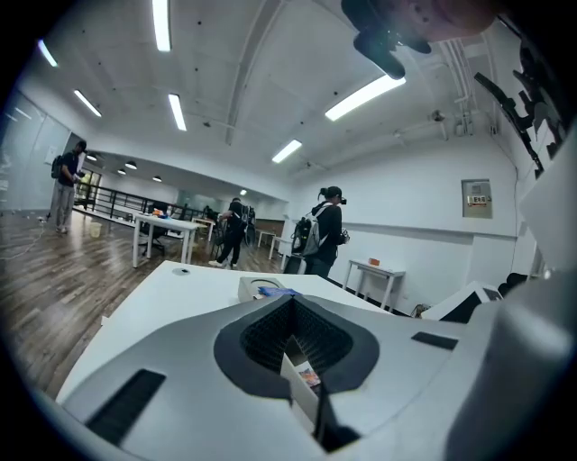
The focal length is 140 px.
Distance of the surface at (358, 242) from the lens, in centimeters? about 266 centimeters
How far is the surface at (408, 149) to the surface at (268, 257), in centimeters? about 451 centimeters
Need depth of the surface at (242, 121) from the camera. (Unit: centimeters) about 276 centimeters
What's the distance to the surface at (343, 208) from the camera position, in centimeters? about 307 centimeters
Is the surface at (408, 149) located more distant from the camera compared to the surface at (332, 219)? yep
